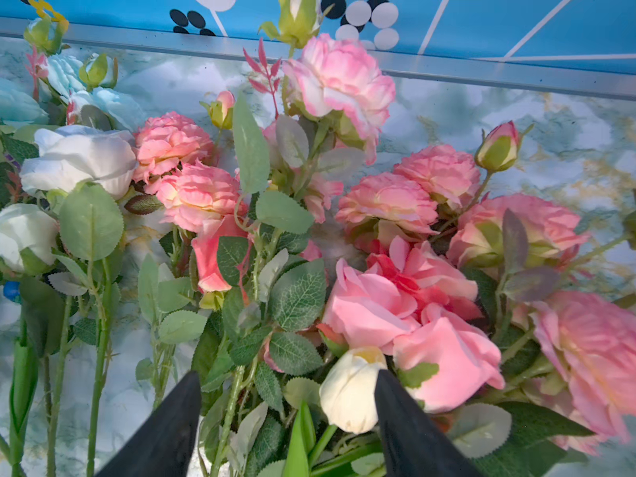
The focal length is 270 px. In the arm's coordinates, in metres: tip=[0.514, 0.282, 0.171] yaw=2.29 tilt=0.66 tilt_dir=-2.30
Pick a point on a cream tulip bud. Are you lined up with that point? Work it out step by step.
Cream tulip bud: pixel (346, 393)
Spot straight below the gripper: (293, 338)
Offset right in the picture: about 0.030 m
Offset up in the picture: about -0.019 m
Picture right, in the arm's axes = (cos(yaw), sin(yaw)) = (cos(2.29), sin(2.29)) = (-0.659, 0.752)
Picture up, in the arm's axes = (-sin(yaw), cos(yaw)) = (-0.752, -0.659)
Move = offset right * picture right + offset up * picture up = 0.030 * (-0.659, 0.752) + (-0.019) * (-0.752, -0.659) = (-0.005, 0.035) m
Target = tip + move = (0.514, 0.282) + (-0.005, 0.035) = (0.509, 0.317) m
Distance to move = sqrt((-0.005)^2 + 0.035^2) = 0.035 m
Lined up (within 0.02 m)? 0.035 >= 0.02, so no
